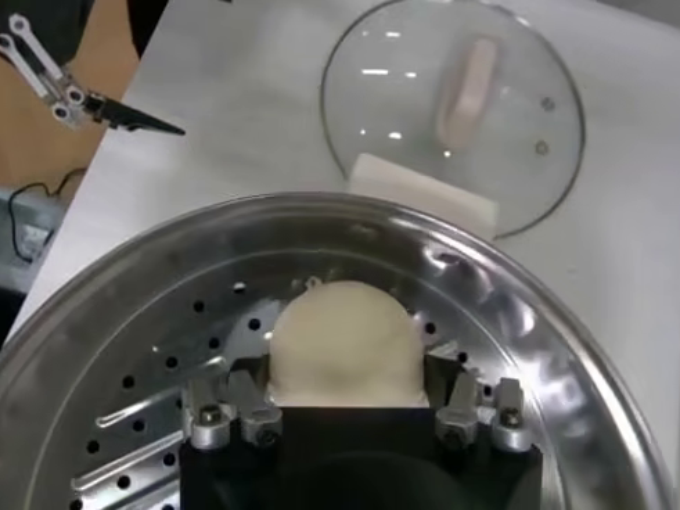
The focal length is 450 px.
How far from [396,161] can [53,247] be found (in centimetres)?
32.4

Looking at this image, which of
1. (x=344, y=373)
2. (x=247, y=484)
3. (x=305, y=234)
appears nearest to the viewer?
(x=247, y=484)

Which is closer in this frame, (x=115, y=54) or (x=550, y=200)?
(x=550, y=200)

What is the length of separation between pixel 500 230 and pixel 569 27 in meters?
0.268

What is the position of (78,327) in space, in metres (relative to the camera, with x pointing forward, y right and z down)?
(0.235, -0.140, 0.039)

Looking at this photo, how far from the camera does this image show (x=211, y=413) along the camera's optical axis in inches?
5.66

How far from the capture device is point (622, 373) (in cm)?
42.5

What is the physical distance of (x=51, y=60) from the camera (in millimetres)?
274

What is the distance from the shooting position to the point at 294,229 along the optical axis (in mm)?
263

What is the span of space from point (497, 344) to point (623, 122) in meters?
0.368

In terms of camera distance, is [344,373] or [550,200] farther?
[550,200]

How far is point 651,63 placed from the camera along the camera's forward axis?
0.520 meters

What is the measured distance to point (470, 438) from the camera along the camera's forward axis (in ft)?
0.482

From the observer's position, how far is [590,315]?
435 mm

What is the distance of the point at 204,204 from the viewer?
1.356 ft

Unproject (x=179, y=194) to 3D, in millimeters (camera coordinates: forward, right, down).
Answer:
(413, -149, -56)

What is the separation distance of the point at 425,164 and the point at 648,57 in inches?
11.96

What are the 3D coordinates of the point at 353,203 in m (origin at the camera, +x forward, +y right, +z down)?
(0.261, 0.008, -0.030)

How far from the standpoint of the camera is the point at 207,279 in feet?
0.856

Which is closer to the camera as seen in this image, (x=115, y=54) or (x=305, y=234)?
(x=305, y=234)

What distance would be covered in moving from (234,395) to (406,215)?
147 mm

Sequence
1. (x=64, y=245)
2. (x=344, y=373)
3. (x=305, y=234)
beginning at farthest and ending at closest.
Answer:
1. (x=64, y=245)
2. (x=305, y=234)
3. (x=344, y=373)
